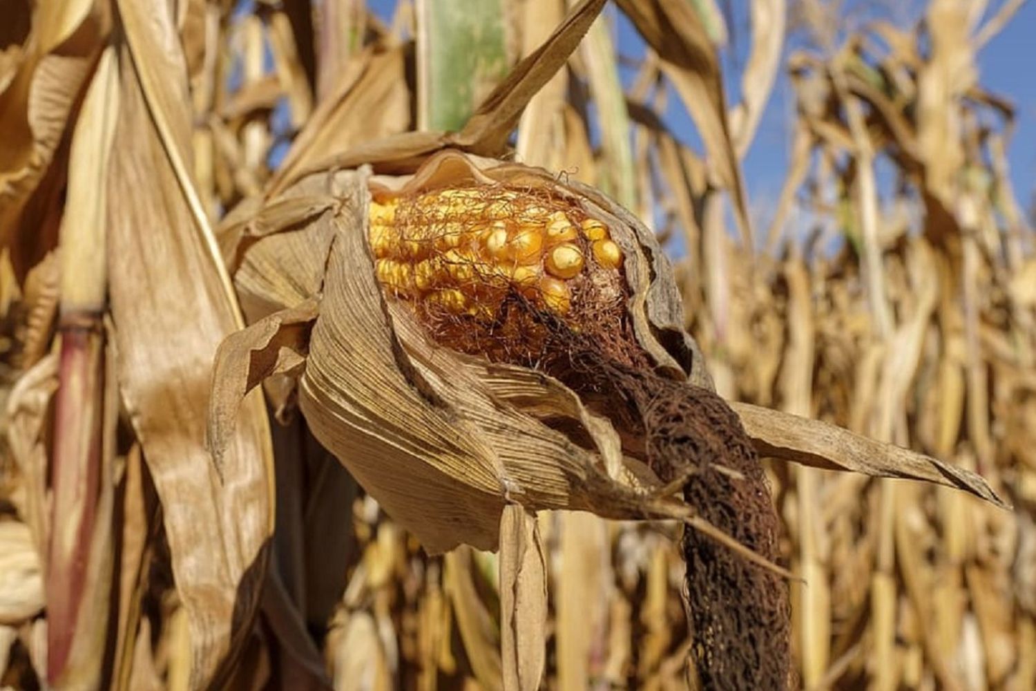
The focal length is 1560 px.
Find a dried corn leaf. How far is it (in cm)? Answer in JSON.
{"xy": [851, 450], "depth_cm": 37.2}
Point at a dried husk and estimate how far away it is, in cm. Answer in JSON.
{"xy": [447, 394], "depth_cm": 39.0}
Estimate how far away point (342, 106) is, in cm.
58.3
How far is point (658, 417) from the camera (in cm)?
34.8
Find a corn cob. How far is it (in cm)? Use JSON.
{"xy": [488, 250], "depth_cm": 39.7}
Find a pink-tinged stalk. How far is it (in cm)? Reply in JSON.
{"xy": [74, 481], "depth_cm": 49.3}
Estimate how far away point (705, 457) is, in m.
0.339
